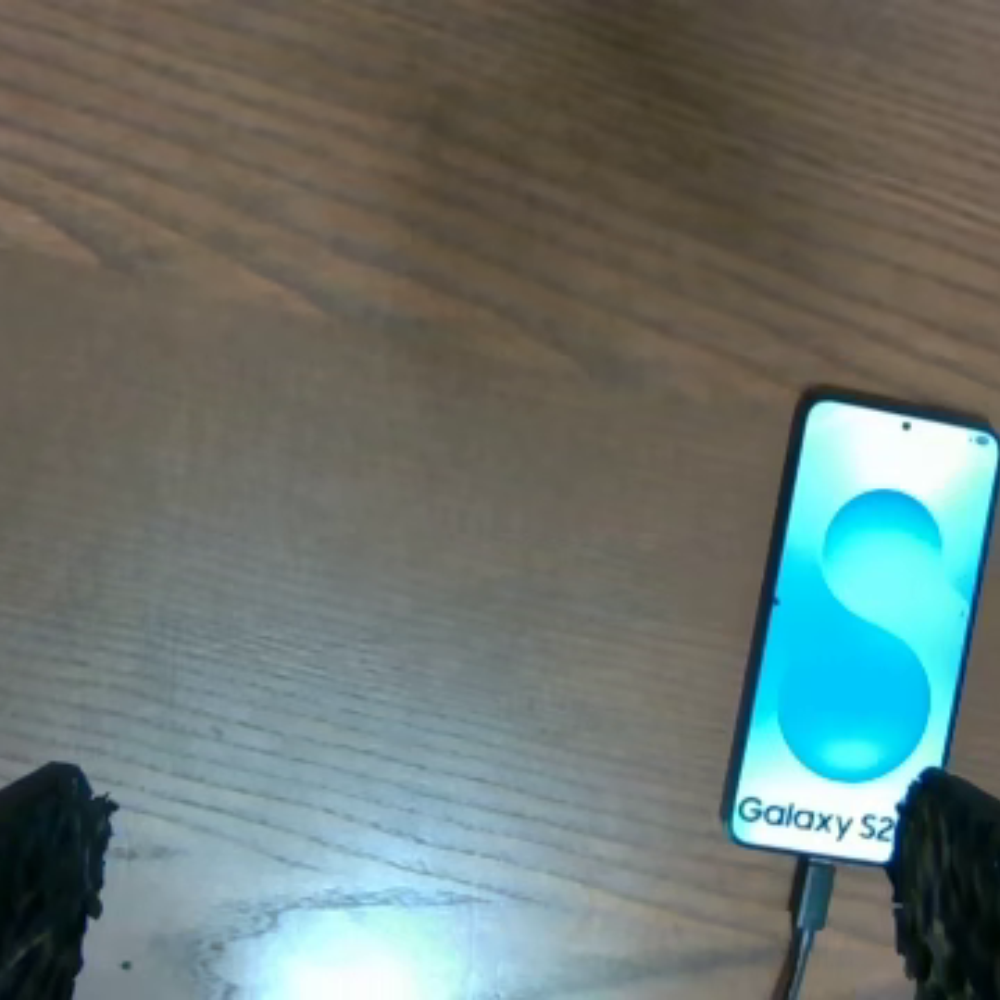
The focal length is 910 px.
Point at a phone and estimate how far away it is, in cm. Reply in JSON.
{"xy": [893, 462], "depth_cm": 30.8}
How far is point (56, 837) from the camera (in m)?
0.087
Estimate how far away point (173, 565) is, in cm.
29.0
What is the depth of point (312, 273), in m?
0.293
